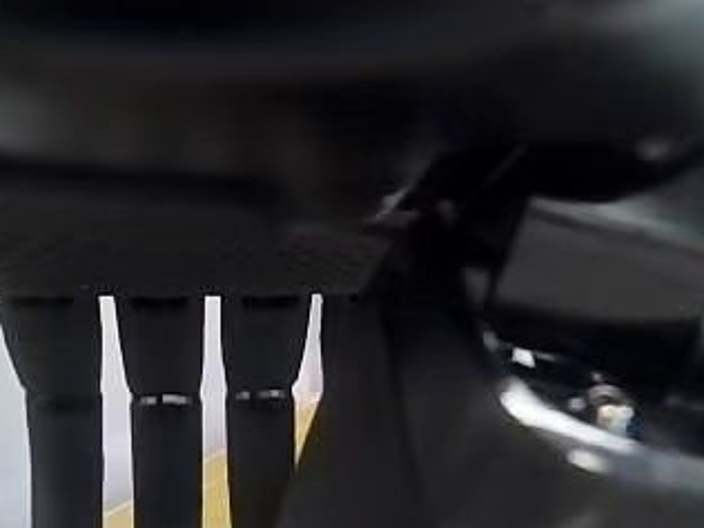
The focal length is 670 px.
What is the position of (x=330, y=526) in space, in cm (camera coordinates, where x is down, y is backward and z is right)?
(2.6, -6.4, -0.2)

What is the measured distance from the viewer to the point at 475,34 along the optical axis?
0.050 m

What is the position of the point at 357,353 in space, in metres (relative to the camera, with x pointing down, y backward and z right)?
(0.009, -0.066, 0.000)

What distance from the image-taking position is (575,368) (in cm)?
6.7

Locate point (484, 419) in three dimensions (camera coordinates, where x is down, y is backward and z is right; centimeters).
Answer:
(1.3, -5.5, 1.0)

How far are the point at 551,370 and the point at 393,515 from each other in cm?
2.1

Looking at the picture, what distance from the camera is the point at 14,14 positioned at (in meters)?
0.043

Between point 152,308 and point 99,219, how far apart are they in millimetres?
65

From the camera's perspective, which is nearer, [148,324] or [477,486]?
[477,486]

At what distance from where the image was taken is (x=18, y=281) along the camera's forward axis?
0.236 ft

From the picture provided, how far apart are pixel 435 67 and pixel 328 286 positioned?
1.15 inches

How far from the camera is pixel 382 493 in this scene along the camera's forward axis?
0.059 m

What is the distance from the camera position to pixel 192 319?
0.121 metres

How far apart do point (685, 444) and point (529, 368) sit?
1.5 centimetres

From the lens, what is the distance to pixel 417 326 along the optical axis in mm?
62

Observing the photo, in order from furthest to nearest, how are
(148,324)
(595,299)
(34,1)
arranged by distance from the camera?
(148,324)
(595,299)
(34,1)

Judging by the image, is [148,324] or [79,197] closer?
[79,197]

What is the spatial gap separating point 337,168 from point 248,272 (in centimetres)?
2.0

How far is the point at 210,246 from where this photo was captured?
64 millimetres

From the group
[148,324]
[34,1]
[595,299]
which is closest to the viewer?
[34,1]

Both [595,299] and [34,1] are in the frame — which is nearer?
[34,1]

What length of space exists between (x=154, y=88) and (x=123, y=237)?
18 millimetres

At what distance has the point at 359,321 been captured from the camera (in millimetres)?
68
